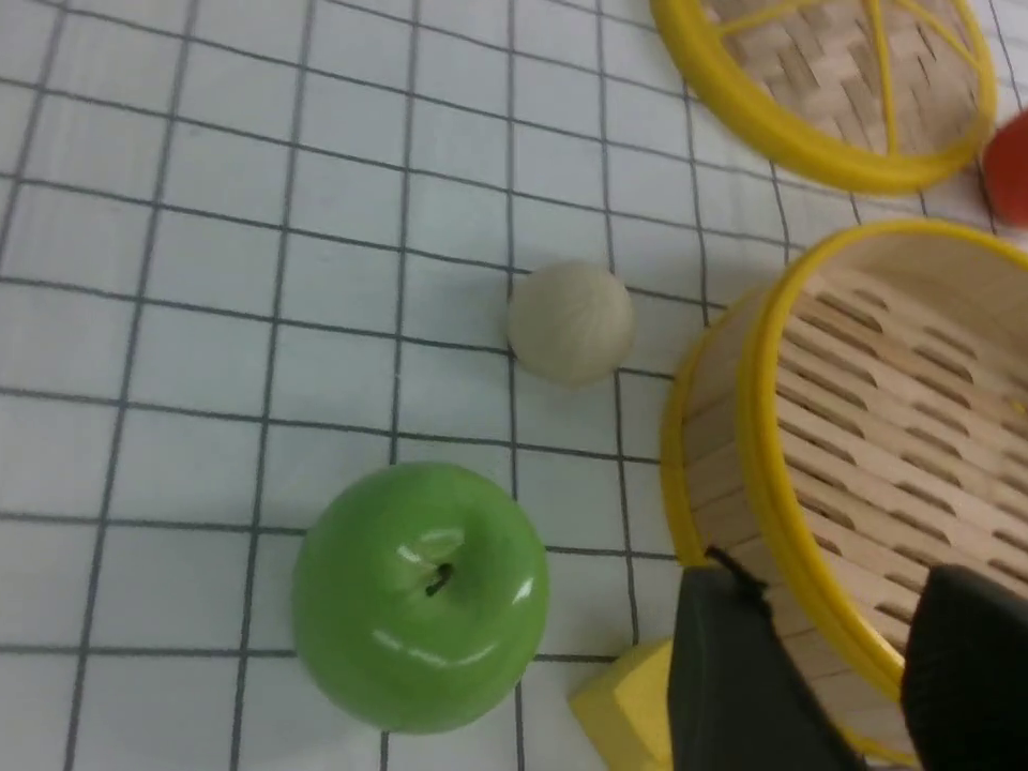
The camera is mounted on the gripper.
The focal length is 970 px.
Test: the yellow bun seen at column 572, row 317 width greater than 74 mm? No
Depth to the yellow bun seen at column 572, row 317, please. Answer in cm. I'd say 37.1 cm.
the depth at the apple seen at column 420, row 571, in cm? 27.2 cm or so.
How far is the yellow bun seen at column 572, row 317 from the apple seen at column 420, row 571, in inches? About 5.5 in, straight-line.
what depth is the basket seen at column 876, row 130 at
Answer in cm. 50.3 cm from the camera.
